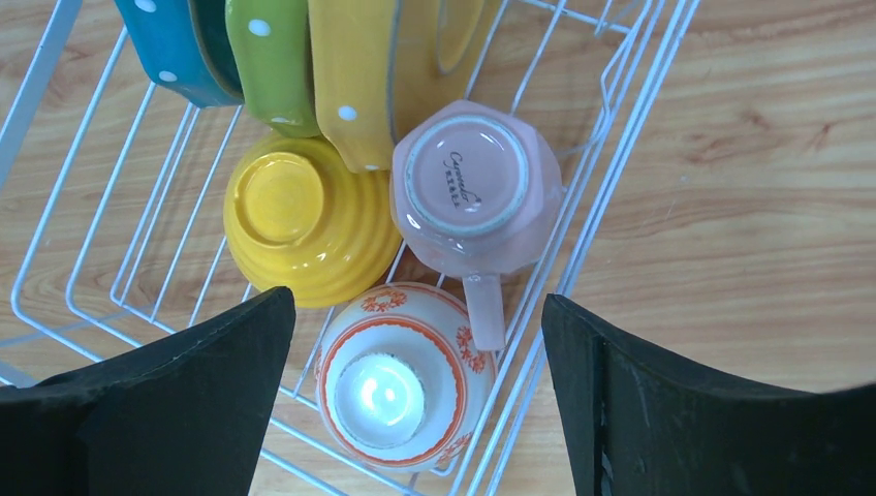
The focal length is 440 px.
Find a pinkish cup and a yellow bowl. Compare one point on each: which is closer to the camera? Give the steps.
Pinkish cup: at (475, 167), depth ≈ 16.9 cm
Yellow bowl: at (314, 238), depth ≈ 24.9 cm
Compare the depths: 16.9 < 24.9
Closer to the camera: pinkish cup
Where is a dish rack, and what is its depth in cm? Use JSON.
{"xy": [123, 320], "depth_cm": 34.4}
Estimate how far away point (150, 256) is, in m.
0.344
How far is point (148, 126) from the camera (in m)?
0.353
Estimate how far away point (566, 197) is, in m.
0.292
